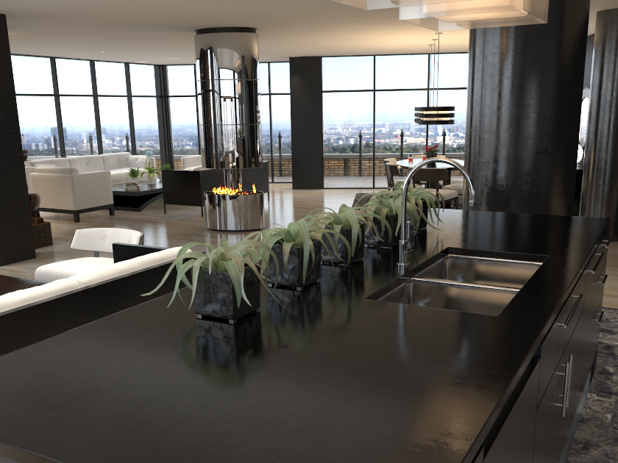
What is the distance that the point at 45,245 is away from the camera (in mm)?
8448

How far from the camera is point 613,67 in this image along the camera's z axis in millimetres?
7771

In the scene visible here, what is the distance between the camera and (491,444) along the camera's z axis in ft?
4.24

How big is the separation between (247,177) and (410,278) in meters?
9.41

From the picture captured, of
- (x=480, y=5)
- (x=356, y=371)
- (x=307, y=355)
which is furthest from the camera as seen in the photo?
(x=480, y=5)

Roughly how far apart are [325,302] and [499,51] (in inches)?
124

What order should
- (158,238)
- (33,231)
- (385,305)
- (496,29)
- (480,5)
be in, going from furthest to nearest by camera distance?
(158,238) > (33,231) > (496,29) > (480,5) > (385,305)

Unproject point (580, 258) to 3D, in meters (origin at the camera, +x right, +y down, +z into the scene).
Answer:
(1.08, 0.11, 2.58)

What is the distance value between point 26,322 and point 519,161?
3357 mm

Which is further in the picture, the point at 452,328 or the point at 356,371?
the point at 452,328

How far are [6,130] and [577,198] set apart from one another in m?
7.60

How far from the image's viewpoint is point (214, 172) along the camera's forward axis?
1081cm

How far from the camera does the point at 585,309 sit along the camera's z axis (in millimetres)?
2766

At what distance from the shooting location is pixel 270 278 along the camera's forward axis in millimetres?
2248

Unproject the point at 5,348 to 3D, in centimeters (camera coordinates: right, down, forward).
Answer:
(-144, 56, 306)

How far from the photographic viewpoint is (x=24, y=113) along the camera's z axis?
12.2m

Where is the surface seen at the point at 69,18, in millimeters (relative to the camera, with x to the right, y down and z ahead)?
(-2751, -2446, 7653)

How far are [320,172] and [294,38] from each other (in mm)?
4167

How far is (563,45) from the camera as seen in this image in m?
4.55

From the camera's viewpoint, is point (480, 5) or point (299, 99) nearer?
point (480, 5)

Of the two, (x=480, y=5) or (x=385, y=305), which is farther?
(x=480, y=5)

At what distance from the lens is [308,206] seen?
11554mm

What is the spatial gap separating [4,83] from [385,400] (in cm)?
722
